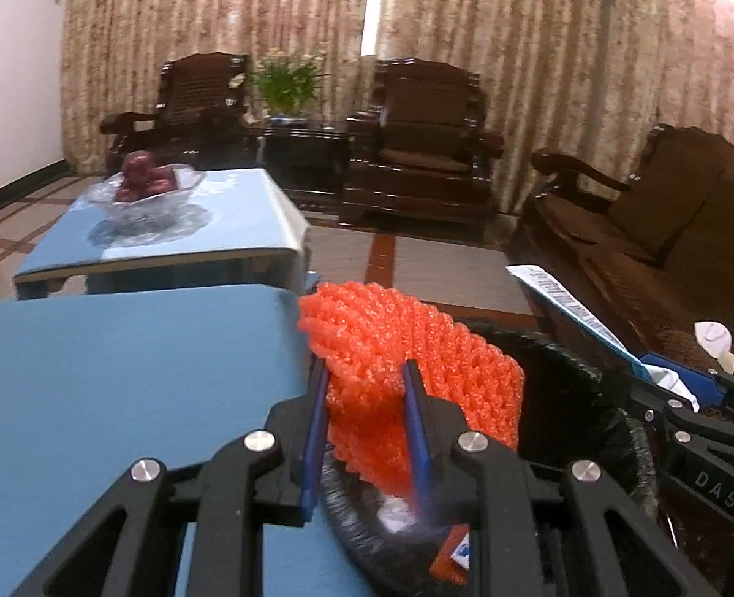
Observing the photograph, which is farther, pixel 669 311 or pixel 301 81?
pixel 301 81

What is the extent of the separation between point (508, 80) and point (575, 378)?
8.369ft

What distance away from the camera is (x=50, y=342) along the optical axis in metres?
0.355

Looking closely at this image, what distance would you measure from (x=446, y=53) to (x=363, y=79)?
0.622 meters

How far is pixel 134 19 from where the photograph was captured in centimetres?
206.0

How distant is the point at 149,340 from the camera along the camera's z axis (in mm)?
397

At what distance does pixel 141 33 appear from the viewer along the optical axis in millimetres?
2139

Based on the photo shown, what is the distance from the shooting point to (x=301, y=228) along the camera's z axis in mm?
1165

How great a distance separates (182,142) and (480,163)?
1789mm

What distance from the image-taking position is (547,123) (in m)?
2.321

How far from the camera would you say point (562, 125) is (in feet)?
7.616

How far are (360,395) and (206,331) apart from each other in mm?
370

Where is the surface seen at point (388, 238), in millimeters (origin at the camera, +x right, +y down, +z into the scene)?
(114, -311, 1959)

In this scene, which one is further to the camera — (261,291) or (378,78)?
(378,78)

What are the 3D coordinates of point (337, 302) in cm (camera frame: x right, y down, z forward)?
(-1.1, 0.2, 14.5)

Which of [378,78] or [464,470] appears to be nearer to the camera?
[464,470]

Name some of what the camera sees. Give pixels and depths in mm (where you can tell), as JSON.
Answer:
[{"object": "white tube", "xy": [572, 308]}, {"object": "sofa", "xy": [701, 222]}, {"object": "blue table", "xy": [57, 381], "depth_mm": 310}, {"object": "glass fruit bowl", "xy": [149, 191]}, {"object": "black trash bin", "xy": [603, 406]}, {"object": "orange foam net sleeve", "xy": [415, 351]}]

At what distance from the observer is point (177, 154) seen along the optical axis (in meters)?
1.918
